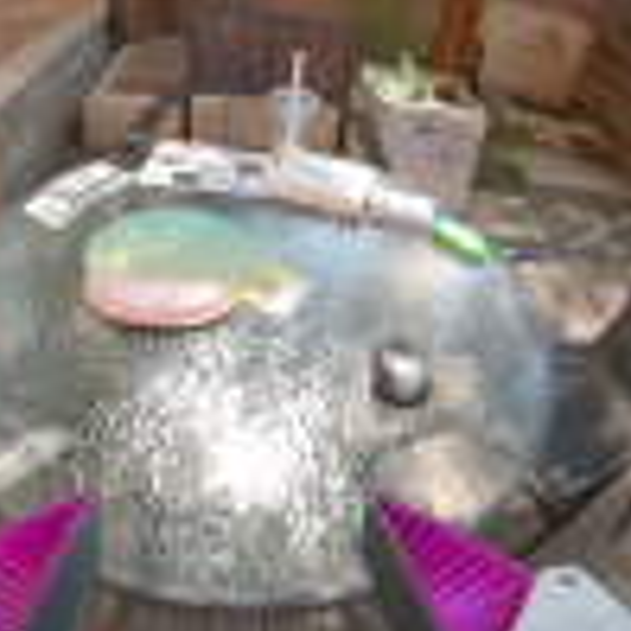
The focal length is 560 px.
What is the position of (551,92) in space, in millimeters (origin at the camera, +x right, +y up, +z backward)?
(1763, 1569, -3553)

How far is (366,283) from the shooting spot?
736 millimetres

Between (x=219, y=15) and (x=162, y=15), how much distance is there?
224.6 centimetres

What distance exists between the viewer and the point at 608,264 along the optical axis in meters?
2.344

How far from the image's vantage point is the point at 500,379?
637mm

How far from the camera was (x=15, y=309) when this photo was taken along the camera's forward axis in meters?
0.599

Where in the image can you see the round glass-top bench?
(219, 385)

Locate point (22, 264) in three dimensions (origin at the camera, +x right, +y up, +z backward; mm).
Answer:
(-382, 66, -660)

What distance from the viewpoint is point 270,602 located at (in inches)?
15.73

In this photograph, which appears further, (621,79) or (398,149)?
(621,79)

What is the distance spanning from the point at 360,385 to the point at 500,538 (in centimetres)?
89.9

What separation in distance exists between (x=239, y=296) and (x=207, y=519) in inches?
11.90

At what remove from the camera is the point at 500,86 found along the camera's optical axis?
3518 millimetres

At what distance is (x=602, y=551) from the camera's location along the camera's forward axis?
122.7 cm

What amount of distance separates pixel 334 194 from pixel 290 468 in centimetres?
47.6

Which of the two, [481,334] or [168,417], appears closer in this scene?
[168,417]

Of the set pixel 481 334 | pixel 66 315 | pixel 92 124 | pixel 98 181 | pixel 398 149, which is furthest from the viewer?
pixel 92 124

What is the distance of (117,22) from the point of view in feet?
9.734
